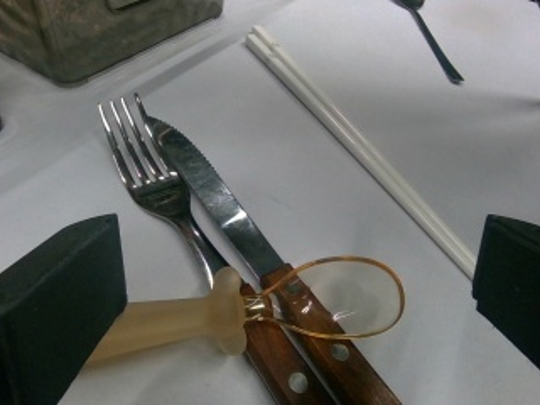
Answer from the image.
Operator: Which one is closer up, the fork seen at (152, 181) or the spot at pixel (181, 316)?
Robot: spot at pixel (181, 316)
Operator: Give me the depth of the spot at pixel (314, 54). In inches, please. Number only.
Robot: 10.7
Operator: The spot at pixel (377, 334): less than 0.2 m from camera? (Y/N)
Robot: Y
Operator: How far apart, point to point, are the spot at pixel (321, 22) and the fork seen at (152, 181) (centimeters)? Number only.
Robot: 22.8
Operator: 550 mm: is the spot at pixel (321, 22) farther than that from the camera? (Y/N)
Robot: N
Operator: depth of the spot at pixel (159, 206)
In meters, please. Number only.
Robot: 0.152
